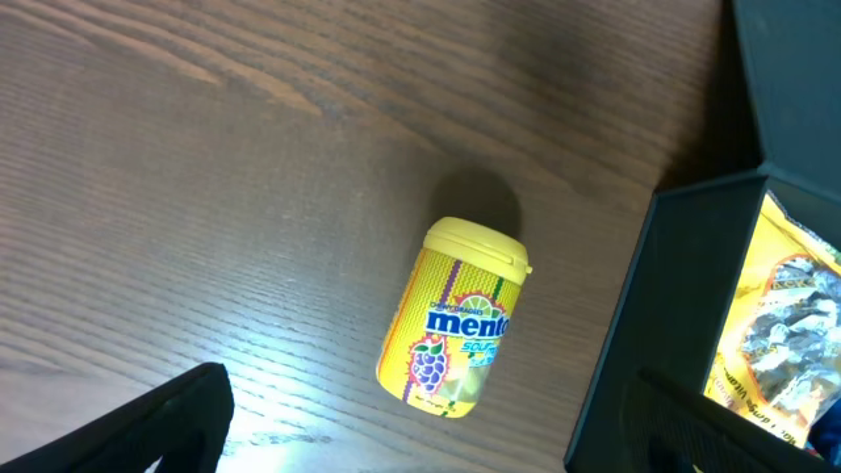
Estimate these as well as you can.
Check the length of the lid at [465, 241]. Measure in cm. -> 5.2 cm
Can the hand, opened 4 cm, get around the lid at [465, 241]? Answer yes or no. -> Yes
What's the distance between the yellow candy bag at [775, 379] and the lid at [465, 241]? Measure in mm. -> 163 mm
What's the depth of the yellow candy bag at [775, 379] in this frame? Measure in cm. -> 20.3 cm
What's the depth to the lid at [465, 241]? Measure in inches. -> 8.0 in
